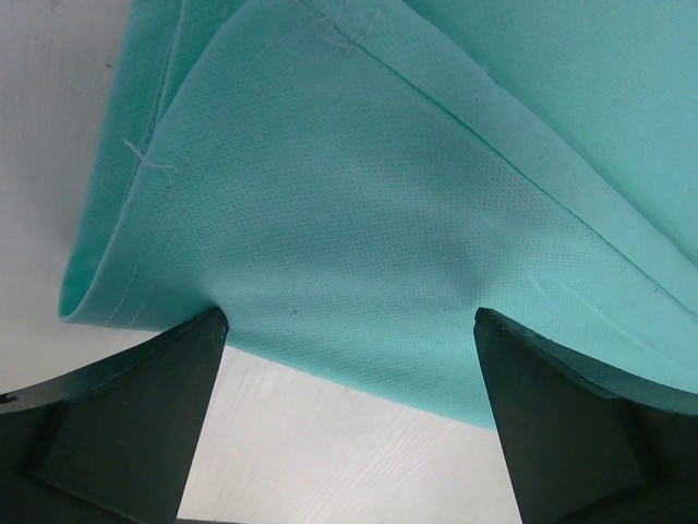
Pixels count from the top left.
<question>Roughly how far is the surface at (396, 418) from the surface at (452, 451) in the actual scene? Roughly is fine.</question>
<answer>Approx. 5 centimetres</answer>
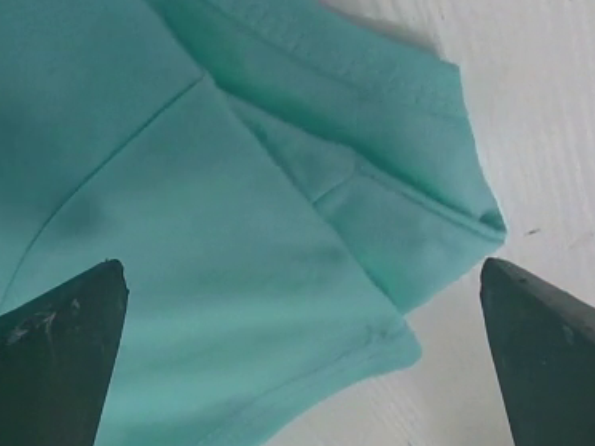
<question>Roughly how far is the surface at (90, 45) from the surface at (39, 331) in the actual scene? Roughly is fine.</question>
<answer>Approx. 8 centimetres</answer>
